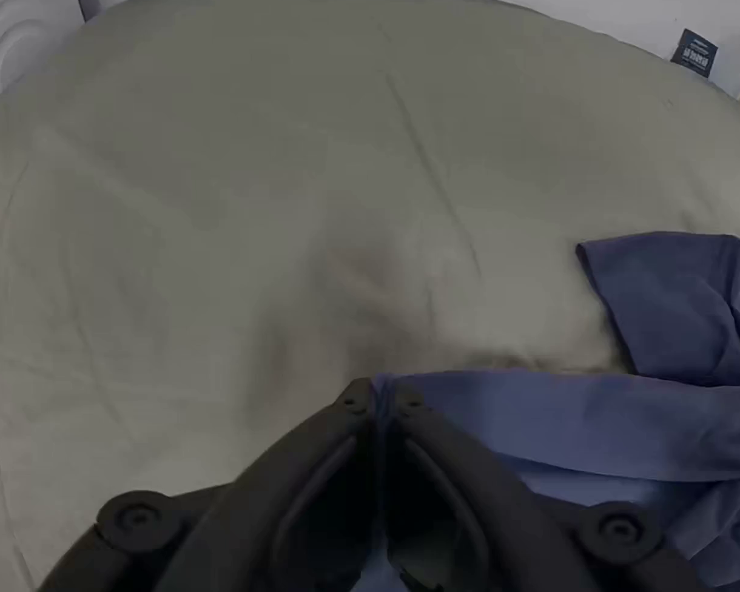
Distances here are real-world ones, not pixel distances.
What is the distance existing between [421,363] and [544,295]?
91 mm

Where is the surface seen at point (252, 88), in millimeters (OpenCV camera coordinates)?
(-122, -204, 291)

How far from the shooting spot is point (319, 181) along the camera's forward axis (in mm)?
231

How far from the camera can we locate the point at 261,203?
22.0 cm

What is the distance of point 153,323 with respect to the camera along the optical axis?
0.178 m

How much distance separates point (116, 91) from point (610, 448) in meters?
0.573

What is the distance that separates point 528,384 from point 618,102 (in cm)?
45.3

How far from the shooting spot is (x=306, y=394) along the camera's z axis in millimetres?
168

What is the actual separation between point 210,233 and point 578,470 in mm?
260

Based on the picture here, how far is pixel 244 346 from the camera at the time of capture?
0.176m

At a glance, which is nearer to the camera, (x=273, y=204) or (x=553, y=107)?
(x=273, y=204)

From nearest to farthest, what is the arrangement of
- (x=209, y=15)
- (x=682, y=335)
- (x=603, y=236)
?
(x=682, y=335)
(x=603, y=236)
(x=209, y=15)

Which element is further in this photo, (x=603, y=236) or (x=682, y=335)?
(x=603, y=236)

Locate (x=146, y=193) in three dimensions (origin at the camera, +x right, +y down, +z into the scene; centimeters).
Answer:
(-17.3, -7.2, 22.1)

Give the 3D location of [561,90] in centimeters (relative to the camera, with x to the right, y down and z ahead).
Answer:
(24.5, -25.3, 33.6)

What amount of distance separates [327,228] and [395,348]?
87mm

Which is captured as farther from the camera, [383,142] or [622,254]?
[383,142]

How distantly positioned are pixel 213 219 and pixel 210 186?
3.4cm

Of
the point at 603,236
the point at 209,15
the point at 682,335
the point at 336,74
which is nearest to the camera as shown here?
the point at 682,335

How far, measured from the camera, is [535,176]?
0.247 metres

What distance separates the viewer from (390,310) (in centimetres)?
19.0

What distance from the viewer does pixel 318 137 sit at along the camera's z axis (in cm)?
25.4

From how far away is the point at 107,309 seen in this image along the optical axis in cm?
17.8
